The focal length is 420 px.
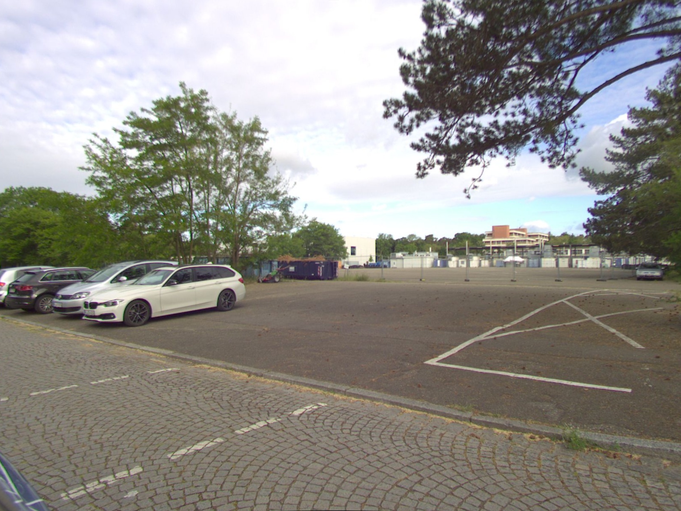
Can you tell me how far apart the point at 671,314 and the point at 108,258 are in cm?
2003

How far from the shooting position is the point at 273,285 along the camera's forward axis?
2518 cm

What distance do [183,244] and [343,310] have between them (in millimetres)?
13478

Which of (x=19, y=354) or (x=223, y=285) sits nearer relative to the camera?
(x=19, y=354)

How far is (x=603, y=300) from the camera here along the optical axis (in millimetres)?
13645

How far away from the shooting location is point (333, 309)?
42.1ft

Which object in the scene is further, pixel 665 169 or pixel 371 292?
pixel 665 169

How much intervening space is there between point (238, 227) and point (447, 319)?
52.8 ft

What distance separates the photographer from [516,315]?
35.1ft

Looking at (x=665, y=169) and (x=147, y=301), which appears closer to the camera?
(x=147, y=301)

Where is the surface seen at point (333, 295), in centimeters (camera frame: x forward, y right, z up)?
(1747, -31, -159)

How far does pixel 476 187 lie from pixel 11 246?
8274cm

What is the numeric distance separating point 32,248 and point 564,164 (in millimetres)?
86455

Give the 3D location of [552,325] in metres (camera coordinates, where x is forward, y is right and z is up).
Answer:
(9.03, 4.47, -1.45)

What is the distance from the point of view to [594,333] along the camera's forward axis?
316 inches

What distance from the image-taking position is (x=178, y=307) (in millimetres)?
11462

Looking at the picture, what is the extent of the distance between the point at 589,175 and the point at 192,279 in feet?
141

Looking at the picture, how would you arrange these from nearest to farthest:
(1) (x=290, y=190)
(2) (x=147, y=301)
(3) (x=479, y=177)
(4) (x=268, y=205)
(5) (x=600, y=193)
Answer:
(2) (x=147, y=301) → (3) (x=479, y=177) → (4) (x=268, y=205) → (1) (x=290, y=190) → (5) (x=600, y=193)

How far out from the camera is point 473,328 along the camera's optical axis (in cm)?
898

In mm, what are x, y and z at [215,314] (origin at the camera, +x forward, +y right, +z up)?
(12477, -3686, -1702)

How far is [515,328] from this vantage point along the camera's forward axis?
8836mm

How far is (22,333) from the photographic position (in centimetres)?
1023

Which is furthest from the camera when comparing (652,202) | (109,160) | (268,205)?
(652,202)
